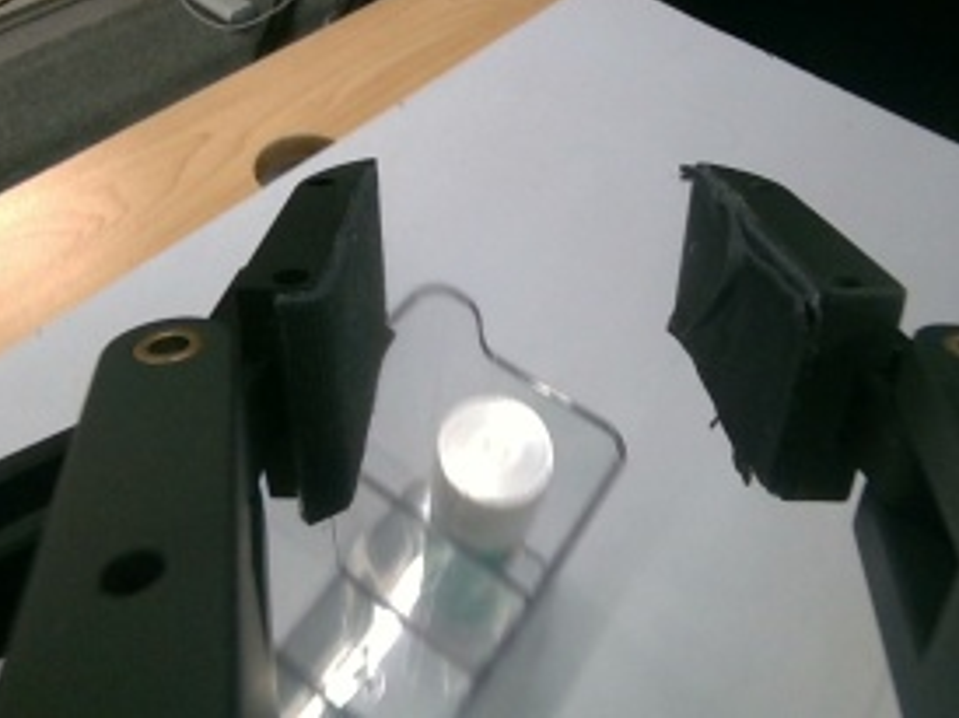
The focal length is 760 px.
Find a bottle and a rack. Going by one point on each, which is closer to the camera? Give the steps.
Bottle: at (491, 485), depth ≈ 15.4 cm
Rack: at (575, 471), depth ≈ 27.0 cm
Compare the depths: 15.4 < 27.0
Closer: bottle
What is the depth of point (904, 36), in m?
0.851
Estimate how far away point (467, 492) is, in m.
0.153
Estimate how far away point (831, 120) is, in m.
0.419
